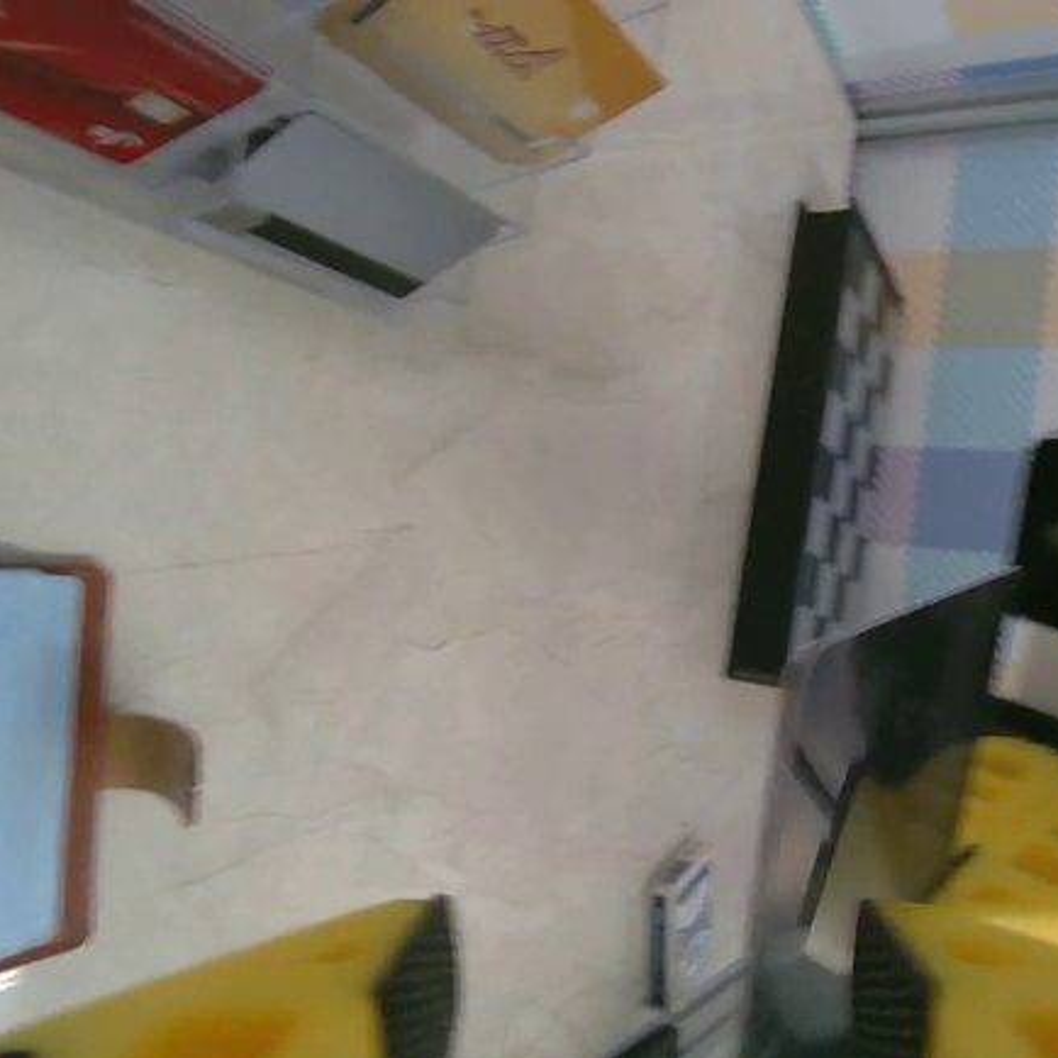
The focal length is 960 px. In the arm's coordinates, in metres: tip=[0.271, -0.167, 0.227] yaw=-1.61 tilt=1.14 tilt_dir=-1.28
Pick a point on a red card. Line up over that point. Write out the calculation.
Red card: at (52, 62)
Going straight down, the gripper lands: left of the picture
Error right in the picture: about 0.066 m
Error up in the picture: about 0.132 m
Picture right, in the arm's axes = (cos(yaw), sin(yaw)) = (cos(-1.61), sin(-1.61)) = (-0.039, -0.999)
Picture up, in the arm's axes = (-sin(yaw), cos(yaw)) = (0.999, -0.039)
Move = error right * picture right + error up * picture up = 0.066 * (-0.039, -0.999) + 0.132 * (0.999, -0.039) = (0.129, -0.071) m
New position = tip + move = (0.271, -0.167) + (0.129, -0.071) = (0.400, -0.238) m
Length of the move = sqrt(0.129^2 + (-0.071)^2) = 0.147 m
Lined up before the move (within 0.02 m)? 0.147 >= 0.02, so no
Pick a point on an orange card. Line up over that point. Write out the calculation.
Orange card: at (503, 45)
Going straight down, the gripper lands: left of the picture
Error right in the picture: about 0.161 m
Error up in the picture: about 0.158 m
Picture right, in the arm's axes = (cos(yaw), sin(yaw)) = (cos(-1.61), sin(-1.61)) = (-0.039, -0.999)
Picture up, in the arm's axes = (-sin(yaw), cos(yaw)) = (0.999, -0.039)
Move = error right * picture right + error up * picture up = 0.161 * (-0.039, -0.999) + 0.158 * (0.999, -0.039) = (0.152, -0.167) m
New position = tip + move = (0.271, -0.167) + (0.152, -0.167) = (0.423, -0.334) m
Length of the move = sqrt(0.152^2 + (-0.167)^2) = 0.226 m
Lined up before the move (within 0.02 m)? 0.226 >= 0.02, so no
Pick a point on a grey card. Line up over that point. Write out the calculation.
Grey card: at (330, 208)
Going straight down, the gripper lands: left of the picture
Error right in the picture: about 0.144 m
Error up in the picture: about 0.116 m
Picture right, in the arm's axes = (cos(yaw), sin(yaw)) = (cos(-1.61), sin(-1.61)) = (-0.039, -0.999)
Picture up, in the arm's axes = (-sin(yaw), cos(yaw)) = (0.999, -0.039)
Move = error right * picture right + error up * picture up = 0.144 * (-0.039, -0.999) + 0.116 * (0.999, -0.039) = (0.110, -0.148) m
New position = tip + move = (0.271, -0.167) + (0.110, -0.148) = (0.381, -0.315) m
Length of the move = sqrt(0.110^2 + (-0.148)^2) = 0.184 m
Lined up before the move (within 0.02 m)? 0.184 >= 0.02, so no
